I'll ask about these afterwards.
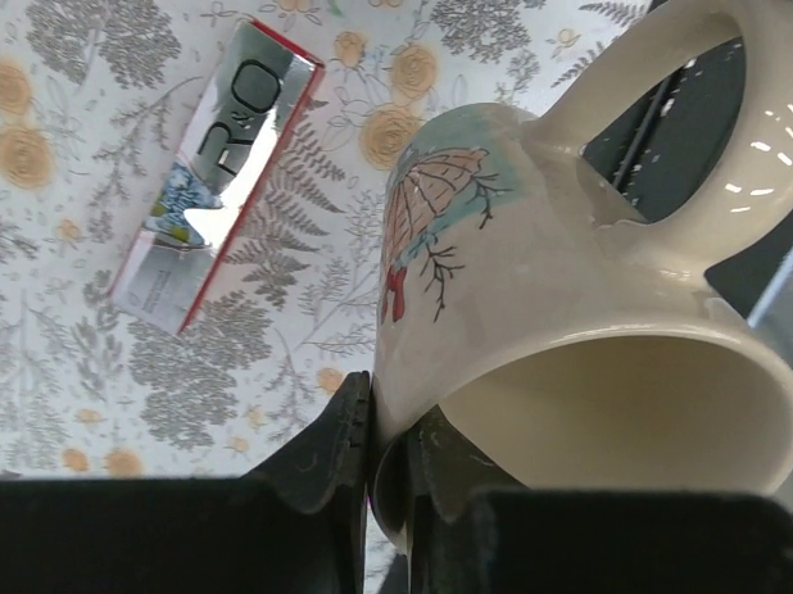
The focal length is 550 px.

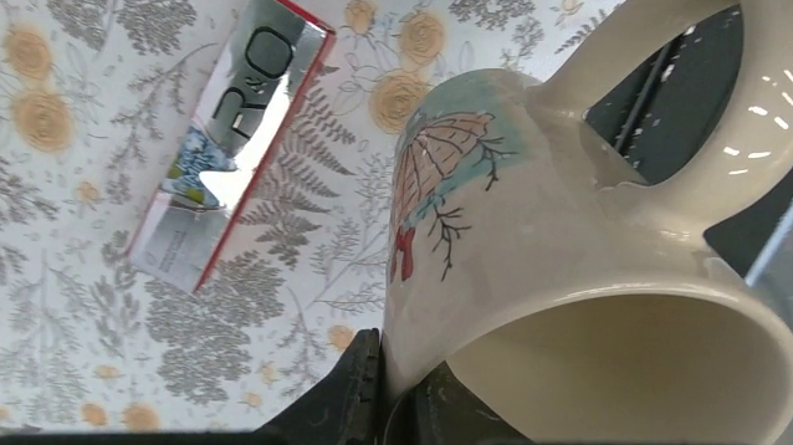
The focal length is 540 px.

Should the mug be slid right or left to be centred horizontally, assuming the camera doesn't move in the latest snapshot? left
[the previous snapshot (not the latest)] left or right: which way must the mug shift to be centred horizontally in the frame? left
